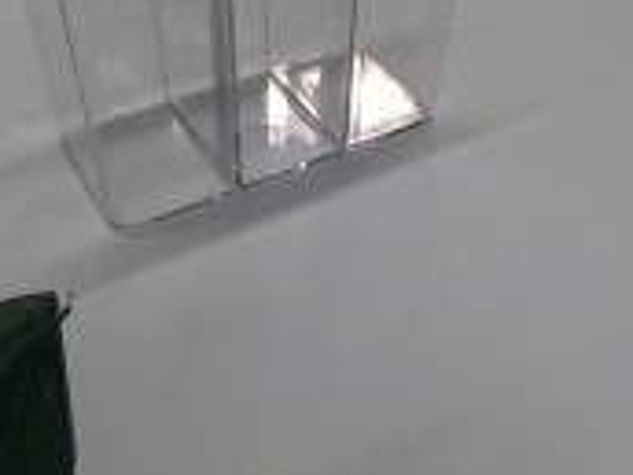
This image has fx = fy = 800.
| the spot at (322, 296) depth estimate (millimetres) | 239 |
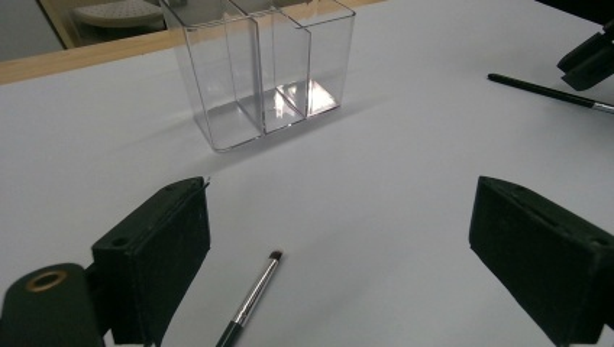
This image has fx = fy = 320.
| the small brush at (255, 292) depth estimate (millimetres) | 177 |
